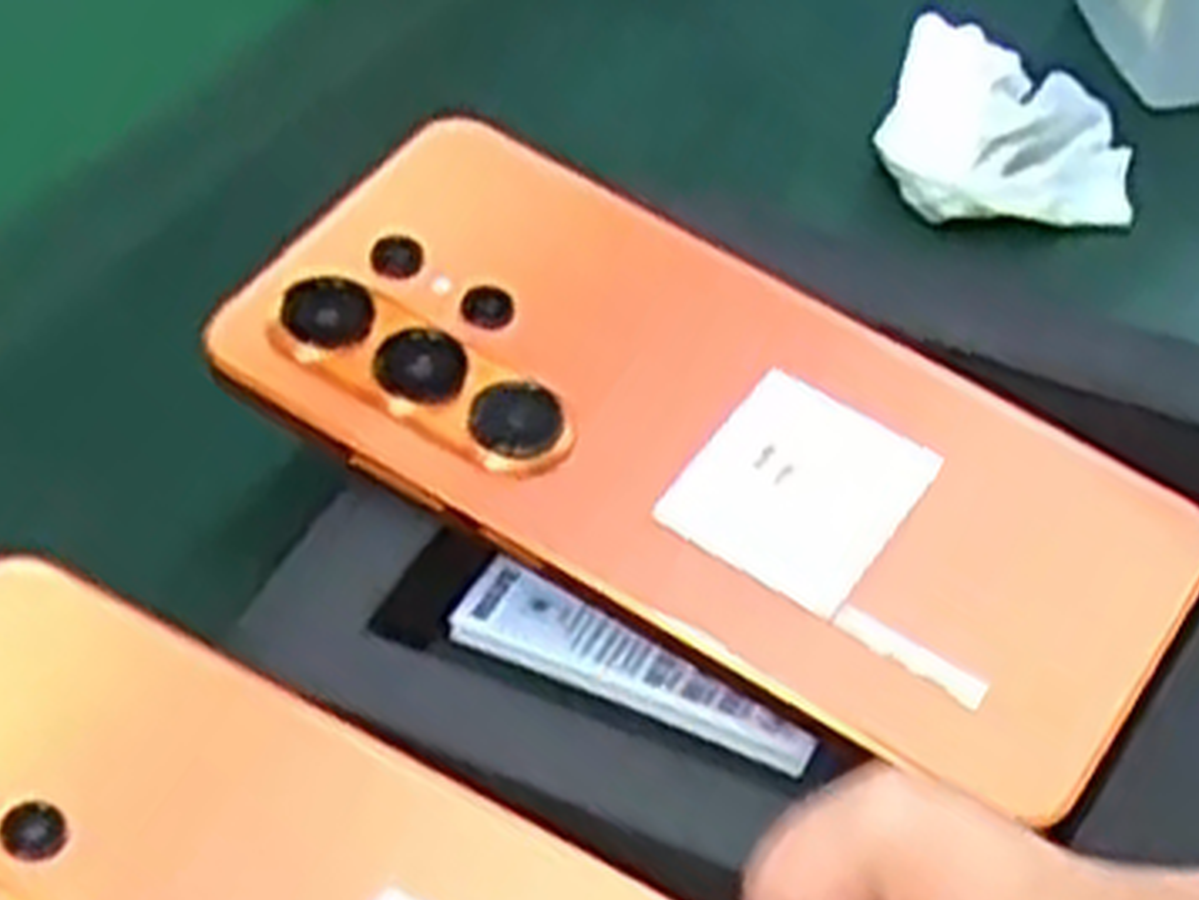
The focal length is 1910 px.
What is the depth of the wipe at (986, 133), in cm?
42.4
